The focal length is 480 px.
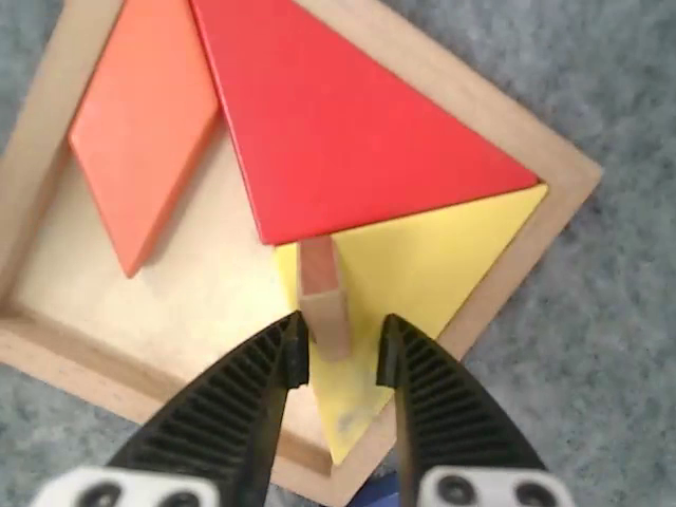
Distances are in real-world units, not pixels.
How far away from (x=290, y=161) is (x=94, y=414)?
0.318 feet

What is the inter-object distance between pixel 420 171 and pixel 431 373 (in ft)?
0.153

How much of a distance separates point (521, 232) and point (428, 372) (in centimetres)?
4.3

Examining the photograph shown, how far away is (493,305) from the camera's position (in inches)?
4.96

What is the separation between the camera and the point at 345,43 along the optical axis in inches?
4.18

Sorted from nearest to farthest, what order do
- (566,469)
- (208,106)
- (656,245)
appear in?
(208,106), (656,245), (566,469)

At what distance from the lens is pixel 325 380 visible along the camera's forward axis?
0.134 metres

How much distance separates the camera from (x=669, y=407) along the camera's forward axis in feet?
0.481

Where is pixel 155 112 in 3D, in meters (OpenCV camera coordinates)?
(-0.040, -0.031, 0.110)

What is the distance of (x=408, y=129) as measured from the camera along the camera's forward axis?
11.2 centimetres

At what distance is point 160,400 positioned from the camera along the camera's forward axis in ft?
0.442

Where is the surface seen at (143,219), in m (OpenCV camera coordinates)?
(-0.046, -0.007, 0.118)

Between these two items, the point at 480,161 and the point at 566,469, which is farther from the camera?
the point at 566,469

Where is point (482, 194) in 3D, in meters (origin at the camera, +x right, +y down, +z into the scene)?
(0.036, -0.013, 0.117)

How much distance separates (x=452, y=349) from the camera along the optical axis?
0.427 ft

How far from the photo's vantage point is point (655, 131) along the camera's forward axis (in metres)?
0.122

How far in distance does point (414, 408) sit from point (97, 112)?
0.096 m

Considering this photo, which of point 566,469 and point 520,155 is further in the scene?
point 566,469

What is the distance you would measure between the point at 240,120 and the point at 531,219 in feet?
0.245

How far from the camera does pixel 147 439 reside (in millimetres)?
86

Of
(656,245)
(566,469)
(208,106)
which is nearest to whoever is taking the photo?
(208,106)

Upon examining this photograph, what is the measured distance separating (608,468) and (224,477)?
132 mm

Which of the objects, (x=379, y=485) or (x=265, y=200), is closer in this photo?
(x=265, y=200)
